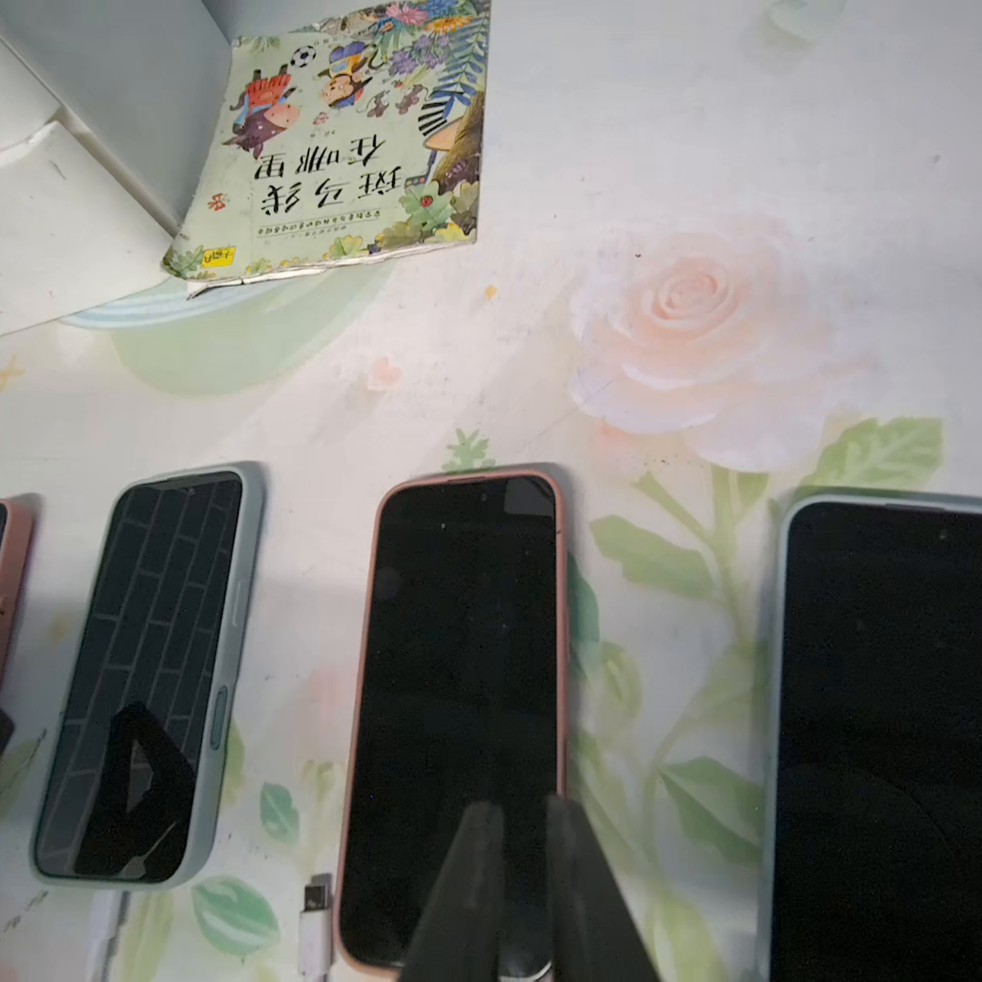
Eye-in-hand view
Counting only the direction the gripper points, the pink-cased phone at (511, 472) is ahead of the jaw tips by 0.13 meters.
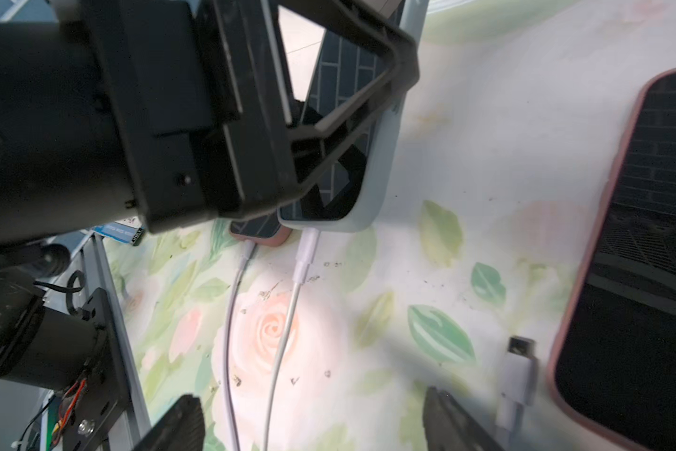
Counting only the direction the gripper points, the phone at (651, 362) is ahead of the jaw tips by 0.01 meters.
